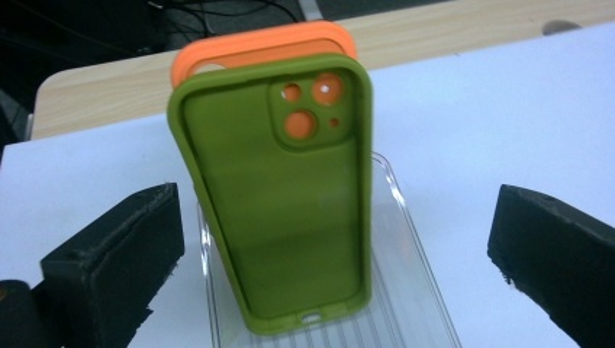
camera to point [338, 315] distance pls
Use cm. Roughly is fine.
Answer:
20
Tell me how far it is between point [482, 70] and point [553, 52]. Use cm. Roughly is fine.
Answer:
8
Tell me how far into the scene point [482, 70] sits, measured from the camera. Use cm. Roughly is fine.
Answer:
29
Give me the difference in range between point [71, 16] and point [124, 87], the first being farther. Use cm. Roughly is fine.
Answer:
68
What is the depth value of point [228, 23], in cm? Roughly is fine.
Answer:
130
In terms of depth, which comes first from the camera: point [396, 141] or point [553, 52]?
Answer:
point [396, 141]
Distance of point [71, 16] relative to point [228, 23], in cm? Roughly is fine.
Answer:
54
